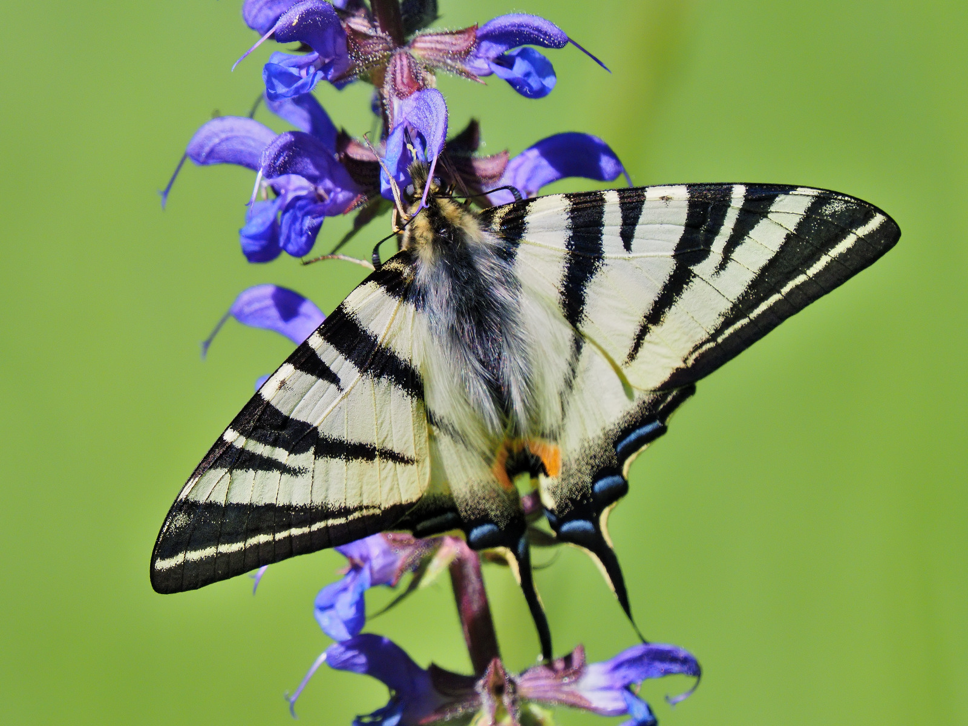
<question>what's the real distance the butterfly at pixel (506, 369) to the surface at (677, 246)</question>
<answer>19 millimetres.</answer>
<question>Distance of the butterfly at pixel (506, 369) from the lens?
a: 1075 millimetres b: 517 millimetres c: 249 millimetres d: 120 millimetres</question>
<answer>d</answer>
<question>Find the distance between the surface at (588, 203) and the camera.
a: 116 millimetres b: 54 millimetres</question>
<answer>a</answer>
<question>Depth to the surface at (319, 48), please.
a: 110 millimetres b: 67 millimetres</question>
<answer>a</answer>
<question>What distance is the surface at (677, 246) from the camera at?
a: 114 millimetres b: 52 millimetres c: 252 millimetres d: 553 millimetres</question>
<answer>a</answer>
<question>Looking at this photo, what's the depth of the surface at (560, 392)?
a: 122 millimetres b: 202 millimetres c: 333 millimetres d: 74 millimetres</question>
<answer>a</answer>
